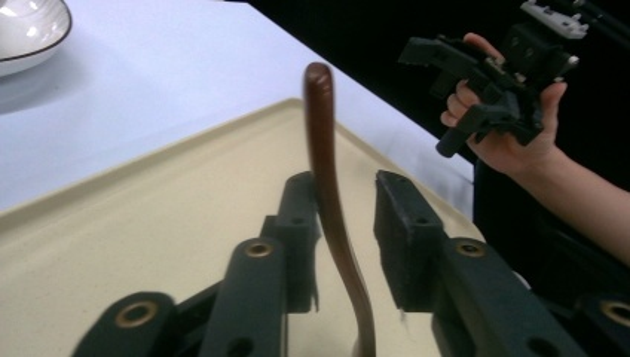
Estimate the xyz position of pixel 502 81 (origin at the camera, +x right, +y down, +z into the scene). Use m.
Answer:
(0.176, -0.092, 0.301)

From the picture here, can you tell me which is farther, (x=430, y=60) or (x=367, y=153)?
(x=367, y=153)

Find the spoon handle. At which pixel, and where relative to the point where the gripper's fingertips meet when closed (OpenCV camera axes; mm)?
(321, 127), offset (-8, -20, -34)

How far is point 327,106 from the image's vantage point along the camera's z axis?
0.252 ft

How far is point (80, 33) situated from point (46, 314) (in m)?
0.256

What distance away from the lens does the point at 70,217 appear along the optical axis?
0.533 feet

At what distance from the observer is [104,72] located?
0.262 meters

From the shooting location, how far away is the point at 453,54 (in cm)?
30.8

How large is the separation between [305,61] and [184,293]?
0.434 meters

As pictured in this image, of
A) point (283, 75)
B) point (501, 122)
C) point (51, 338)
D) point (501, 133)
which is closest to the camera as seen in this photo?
point (51, 338)

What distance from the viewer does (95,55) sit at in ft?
0.889

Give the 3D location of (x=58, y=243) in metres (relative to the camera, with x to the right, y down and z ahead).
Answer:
(-0.122, 0.030, 0.152)

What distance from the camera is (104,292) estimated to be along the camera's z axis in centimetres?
14.7

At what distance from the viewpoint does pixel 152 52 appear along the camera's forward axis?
317 millimetres

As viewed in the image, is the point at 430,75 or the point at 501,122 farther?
the point at 430,75

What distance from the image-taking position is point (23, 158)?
0.583ft

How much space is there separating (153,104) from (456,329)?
27.0cm

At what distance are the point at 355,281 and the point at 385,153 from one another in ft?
1.028
